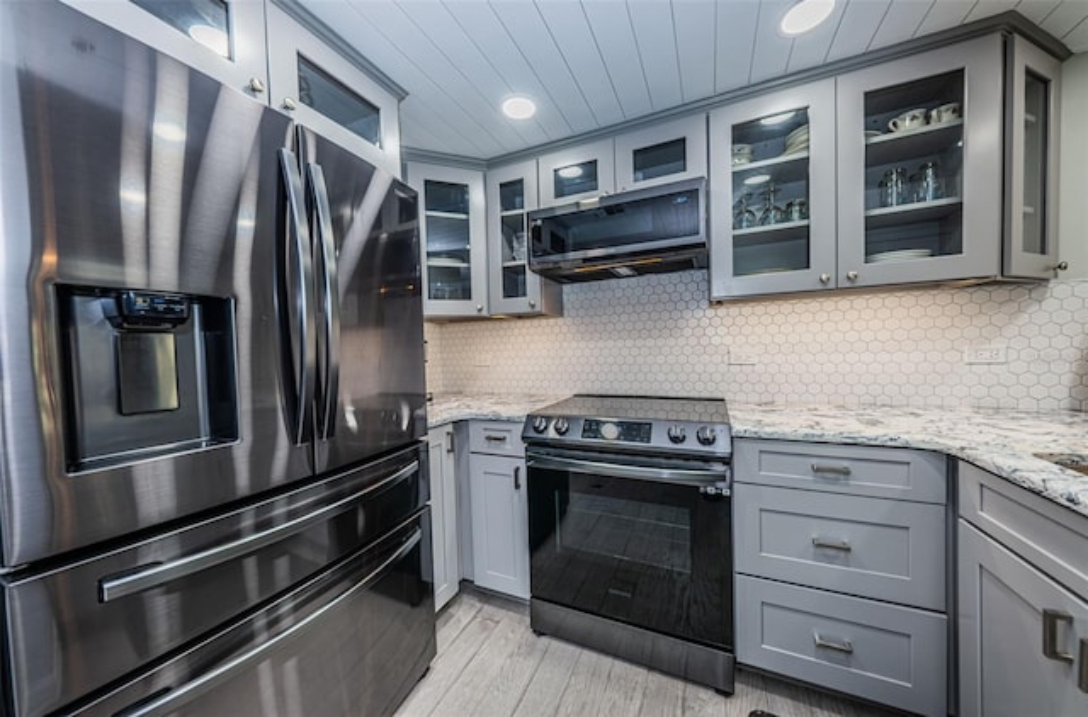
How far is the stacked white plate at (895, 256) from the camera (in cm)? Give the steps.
Endpoints: (866, 258), (931, 252)
Physical size ~ 25.7 cm
Size in pixels = sqrt((931 - 866)**2 + (258 - 252)**2) = 65 px
Focal length ~ 420 px
Distance = focal length * physical size / size in pixels = 420 * 25.7 / 65 = 166.1 cm
